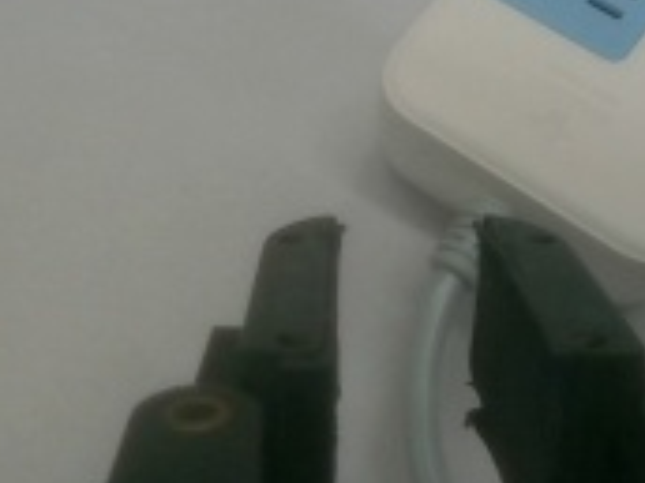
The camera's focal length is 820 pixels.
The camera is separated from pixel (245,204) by 7.2 inches.
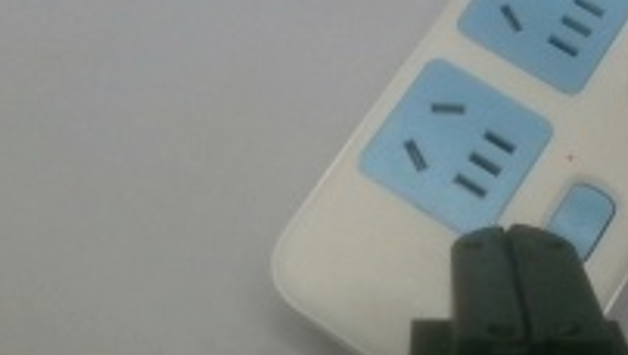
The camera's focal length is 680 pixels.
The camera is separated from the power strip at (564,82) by 6.0 inches.
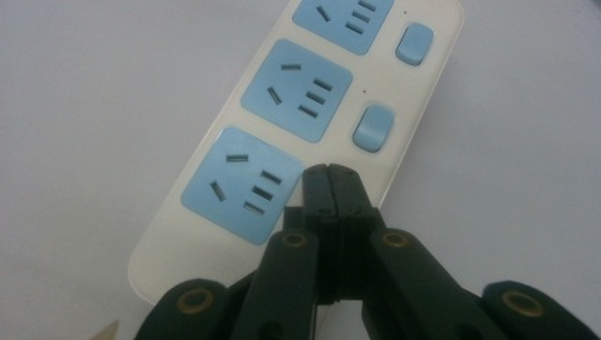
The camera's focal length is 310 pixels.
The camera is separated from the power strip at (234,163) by 4.4 inches.
